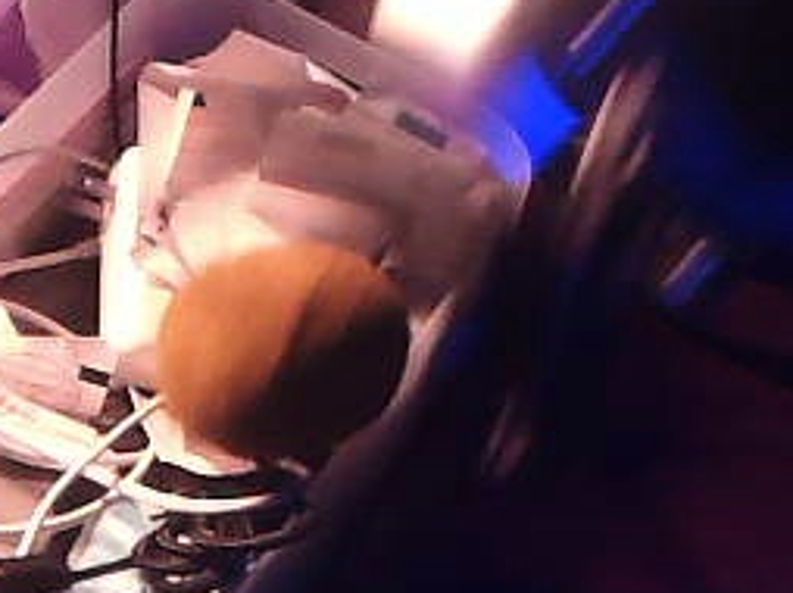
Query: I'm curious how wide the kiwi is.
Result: 6.4 cm.
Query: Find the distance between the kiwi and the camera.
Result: 36.3 cm.
